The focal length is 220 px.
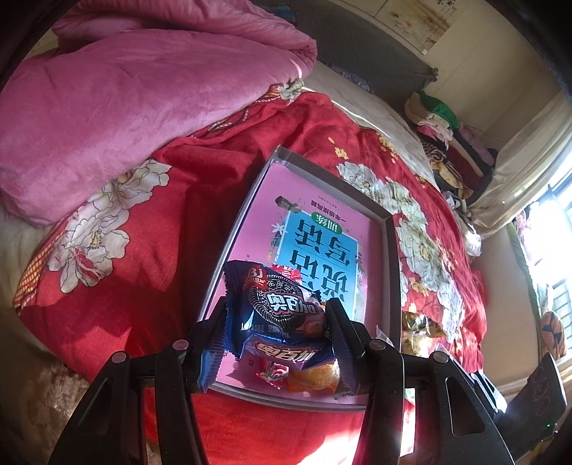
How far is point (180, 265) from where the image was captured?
7.66 inches

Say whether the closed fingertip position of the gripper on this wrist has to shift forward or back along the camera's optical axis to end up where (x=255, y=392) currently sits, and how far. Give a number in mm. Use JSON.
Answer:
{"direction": "forward", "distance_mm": 29}

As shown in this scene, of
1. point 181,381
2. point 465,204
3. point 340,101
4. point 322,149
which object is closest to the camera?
point 181,381

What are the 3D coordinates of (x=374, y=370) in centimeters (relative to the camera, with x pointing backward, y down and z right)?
(-6.3, 4.4, 3.3)

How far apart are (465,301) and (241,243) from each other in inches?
19.84

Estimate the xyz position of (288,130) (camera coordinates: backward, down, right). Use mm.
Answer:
(-377, -215, 13)

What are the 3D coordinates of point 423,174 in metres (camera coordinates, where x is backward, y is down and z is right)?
(-0.743, -0.294, 0.587)

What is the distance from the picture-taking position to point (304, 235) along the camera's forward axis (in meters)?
0.27

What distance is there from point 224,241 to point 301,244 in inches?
3.59

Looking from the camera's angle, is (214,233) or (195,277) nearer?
(195,277)

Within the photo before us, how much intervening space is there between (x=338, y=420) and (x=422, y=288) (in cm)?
26.5

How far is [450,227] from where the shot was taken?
1.849 feet

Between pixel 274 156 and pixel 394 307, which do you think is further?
pixel 274 156

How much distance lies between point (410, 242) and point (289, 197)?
0.27 meters

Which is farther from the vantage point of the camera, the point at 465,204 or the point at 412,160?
the point at 465,204

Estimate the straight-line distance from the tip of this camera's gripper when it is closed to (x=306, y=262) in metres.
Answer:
0.13

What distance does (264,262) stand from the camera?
23.2 cm

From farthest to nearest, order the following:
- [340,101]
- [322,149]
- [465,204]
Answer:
[465,204] → [340,101] → [322,149]

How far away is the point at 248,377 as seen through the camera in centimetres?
16.8

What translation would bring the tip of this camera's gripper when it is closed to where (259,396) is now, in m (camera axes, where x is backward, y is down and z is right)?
(-0.024, 0.093, -0.018)

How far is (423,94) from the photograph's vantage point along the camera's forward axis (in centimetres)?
128.4

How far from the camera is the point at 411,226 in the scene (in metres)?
0.41

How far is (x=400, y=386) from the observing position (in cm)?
5.1

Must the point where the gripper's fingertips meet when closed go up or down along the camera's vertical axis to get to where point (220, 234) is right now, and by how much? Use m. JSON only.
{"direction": "up", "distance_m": 0.046}

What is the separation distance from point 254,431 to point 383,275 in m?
0.26

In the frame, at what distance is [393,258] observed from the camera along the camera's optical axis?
0.30 metres

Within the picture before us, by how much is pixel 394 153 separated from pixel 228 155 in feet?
1.79
